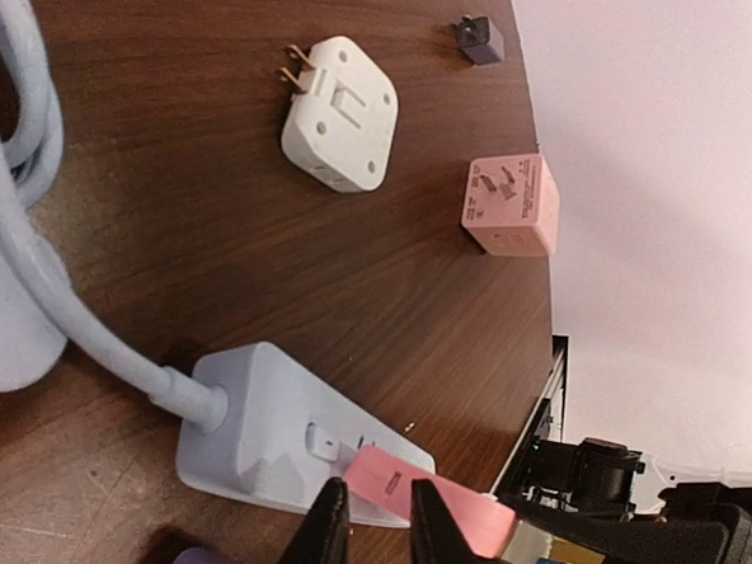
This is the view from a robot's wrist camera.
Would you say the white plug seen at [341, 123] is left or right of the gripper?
Left.
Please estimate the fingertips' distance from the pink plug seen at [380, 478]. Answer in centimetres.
2.9 cm.
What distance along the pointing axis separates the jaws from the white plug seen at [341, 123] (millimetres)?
125 mm.
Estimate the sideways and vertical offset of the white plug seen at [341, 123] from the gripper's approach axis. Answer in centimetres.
1.7 cm to the left, then 7.4 cm up.
